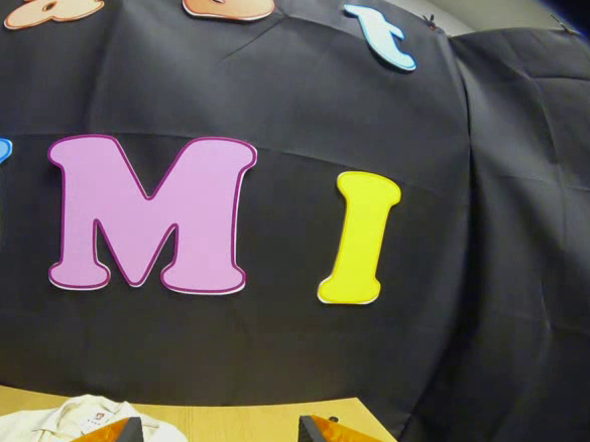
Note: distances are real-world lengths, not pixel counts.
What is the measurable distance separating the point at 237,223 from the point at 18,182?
0.410 meters

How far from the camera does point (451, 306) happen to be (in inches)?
32.16

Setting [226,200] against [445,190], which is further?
[445,190]

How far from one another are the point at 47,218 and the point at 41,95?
282mm

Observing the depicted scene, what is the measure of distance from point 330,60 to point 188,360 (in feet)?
2.665

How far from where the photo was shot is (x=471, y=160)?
828 millimetres

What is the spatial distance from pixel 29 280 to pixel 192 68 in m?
0.550

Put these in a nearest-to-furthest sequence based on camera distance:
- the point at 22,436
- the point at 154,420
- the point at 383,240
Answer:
the point at 22,436 → the point at 154,420 → the point at 383,240

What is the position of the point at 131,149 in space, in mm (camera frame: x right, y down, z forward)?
(-267, -152, 493)

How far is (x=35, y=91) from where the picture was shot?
1.374 feet

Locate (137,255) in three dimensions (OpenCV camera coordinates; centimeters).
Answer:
(-26.4, 6.0, 49.7)

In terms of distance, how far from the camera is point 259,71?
0.595 metres

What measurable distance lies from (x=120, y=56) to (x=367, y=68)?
0.544 meters

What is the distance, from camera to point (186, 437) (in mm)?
460

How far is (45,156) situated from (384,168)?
67.0 cm

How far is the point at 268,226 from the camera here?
59.3cm

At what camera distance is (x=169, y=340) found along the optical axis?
0.544 metres

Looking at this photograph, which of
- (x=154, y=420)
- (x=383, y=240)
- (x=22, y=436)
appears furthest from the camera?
(x=383, y=240)

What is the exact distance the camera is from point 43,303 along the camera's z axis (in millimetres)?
440

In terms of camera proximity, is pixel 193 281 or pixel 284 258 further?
pixel 284 258

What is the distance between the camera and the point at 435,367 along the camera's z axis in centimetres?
82.4

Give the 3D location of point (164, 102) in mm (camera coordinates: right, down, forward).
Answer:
(-214, -257, 519)

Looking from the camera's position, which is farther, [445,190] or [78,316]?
[445,190]
